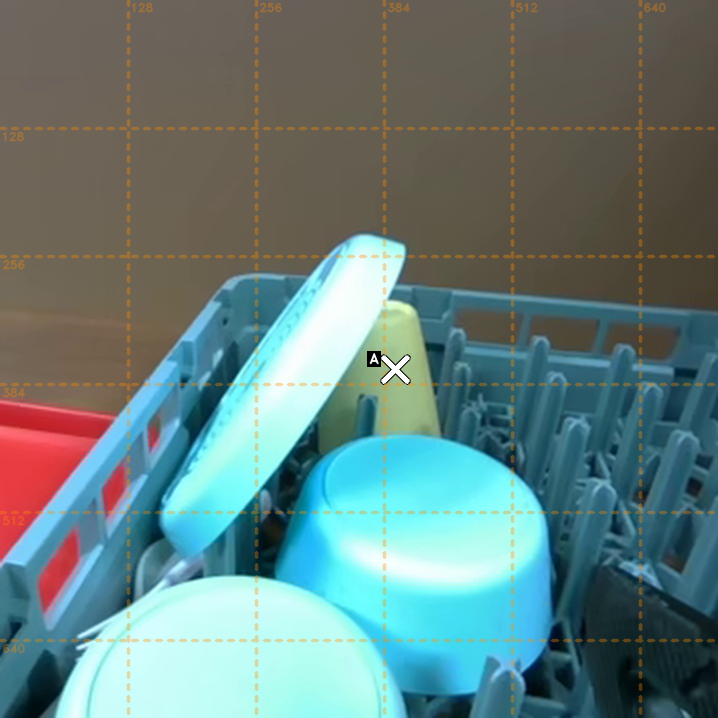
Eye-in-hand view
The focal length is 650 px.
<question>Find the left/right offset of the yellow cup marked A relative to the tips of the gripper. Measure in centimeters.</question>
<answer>From here, 6.8 cm right.</answer>
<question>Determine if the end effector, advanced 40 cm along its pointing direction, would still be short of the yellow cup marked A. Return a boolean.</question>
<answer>False</answer>
